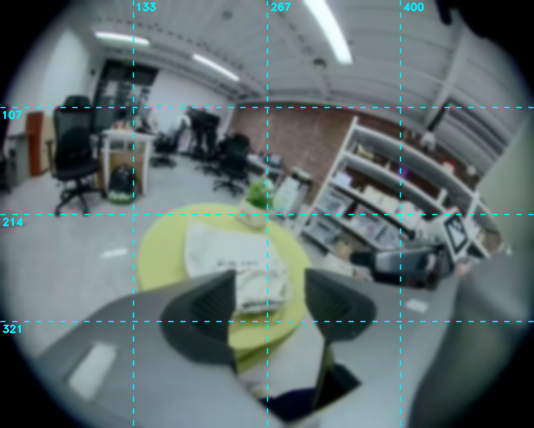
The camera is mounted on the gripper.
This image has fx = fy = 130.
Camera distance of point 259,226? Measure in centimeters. 47.8
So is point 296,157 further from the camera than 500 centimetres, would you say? no
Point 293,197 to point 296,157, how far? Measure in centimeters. 107.2
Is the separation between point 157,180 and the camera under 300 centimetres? yes
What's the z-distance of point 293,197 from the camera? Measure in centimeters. 219.2
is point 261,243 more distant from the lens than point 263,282 yes
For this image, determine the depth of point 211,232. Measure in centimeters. 33.7
